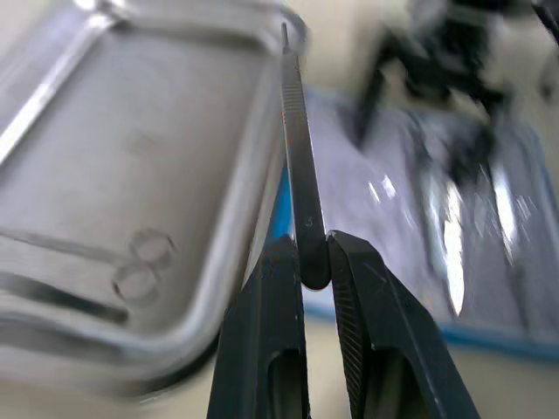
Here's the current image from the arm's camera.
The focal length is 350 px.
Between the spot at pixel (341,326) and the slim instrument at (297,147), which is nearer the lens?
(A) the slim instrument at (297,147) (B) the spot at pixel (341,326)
(B) the spot at pixel (341,326)
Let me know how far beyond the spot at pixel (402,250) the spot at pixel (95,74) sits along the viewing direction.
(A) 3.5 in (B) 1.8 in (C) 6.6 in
(A) 3.5 in
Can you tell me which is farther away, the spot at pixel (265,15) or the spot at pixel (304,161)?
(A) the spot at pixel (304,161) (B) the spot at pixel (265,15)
(B) the spot at pixel (265,15)
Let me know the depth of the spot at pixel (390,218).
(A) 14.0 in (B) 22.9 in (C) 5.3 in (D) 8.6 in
(D) 8.6 in
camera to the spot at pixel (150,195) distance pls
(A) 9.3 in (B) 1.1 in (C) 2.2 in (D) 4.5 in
(A) 9.3 in
